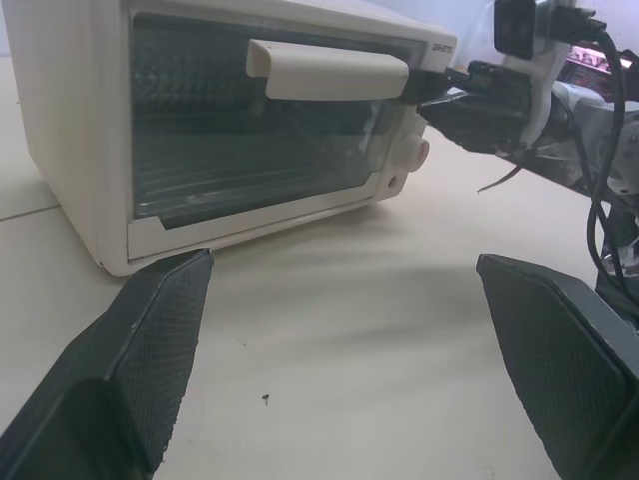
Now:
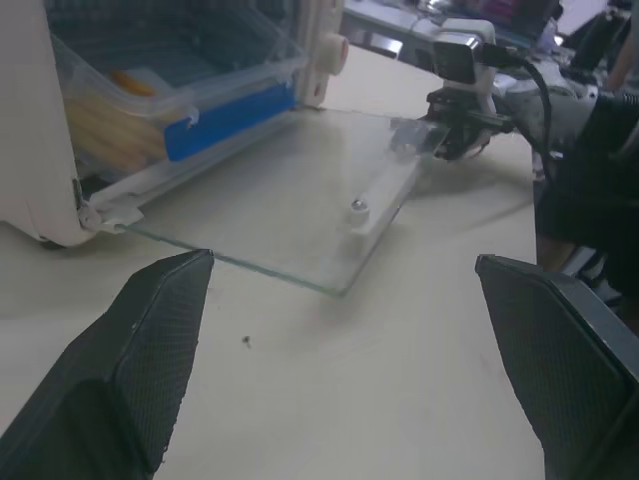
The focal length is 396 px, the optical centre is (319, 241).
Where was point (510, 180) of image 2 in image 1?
hidden
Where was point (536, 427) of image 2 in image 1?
on the gripper
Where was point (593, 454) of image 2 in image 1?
on the gripper
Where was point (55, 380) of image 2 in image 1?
on the gripper
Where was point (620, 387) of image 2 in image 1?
on the gripper
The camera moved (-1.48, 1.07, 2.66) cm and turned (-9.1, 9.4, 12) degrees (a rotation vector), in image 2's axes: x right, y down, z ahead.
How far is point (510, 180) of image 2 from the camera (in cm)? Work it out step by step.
In image 1: hidden, so can't triangulate
Estimated depth ≈ 40.0 cm
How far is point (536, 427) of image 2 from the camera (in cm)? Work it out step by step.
In image 1: it moves with the camera, so can't triangulate
Estimated depth ≈ 7.3 cm
